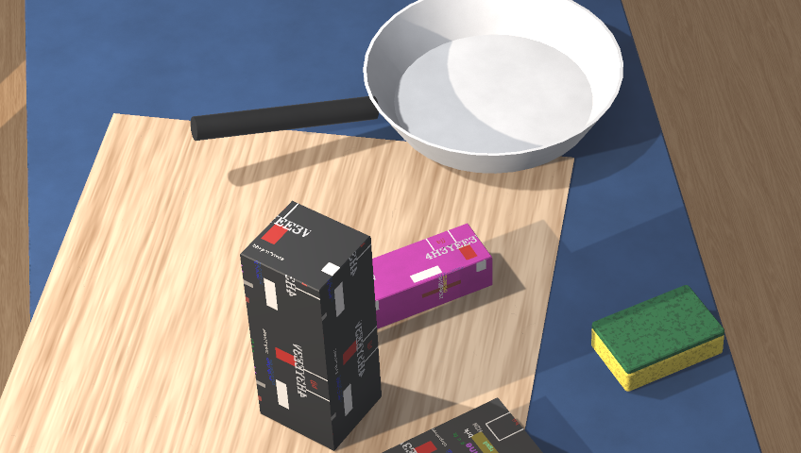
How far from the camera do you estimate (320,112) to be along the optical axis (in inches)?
79.98

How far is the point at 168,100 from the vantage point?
6.986 ft

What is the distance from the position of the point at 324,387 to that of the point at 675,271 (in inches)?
14.16

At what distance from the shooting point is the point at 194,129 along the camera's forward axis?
78.83 inches

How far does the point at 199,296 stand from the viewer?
1.95m

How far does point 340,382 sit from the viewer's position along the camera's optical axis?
5.839 ft

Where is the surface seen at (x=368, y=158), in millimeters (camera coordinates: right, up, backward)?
(-29, 63, -2062)

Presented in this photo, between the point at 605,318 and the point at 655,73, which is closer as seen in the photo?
the point at 605,318

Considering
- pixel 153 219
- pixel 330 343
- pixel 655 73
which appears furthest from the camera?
pixel 655 73

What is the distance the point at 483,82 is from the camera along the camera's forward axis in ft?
6.96

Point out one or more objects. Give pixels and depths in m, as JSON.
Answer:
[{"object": "pan", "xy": [469, 84], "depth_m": 2.121}]

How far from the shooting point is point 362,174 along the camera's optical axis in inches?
80.59

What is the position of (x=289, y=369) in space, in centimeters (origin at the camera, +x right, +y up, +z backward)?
(-8.8, -11.3, -178.0)

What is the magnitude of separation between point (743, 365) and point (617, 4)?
86.7 centimetres

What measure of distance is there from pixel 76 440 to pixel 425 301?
0.32 metres

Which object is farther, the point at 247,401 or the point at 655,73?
the point at 655,73

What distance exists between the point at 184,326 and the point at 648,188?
43.6 cm

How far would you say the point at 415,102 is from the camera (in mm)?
2107
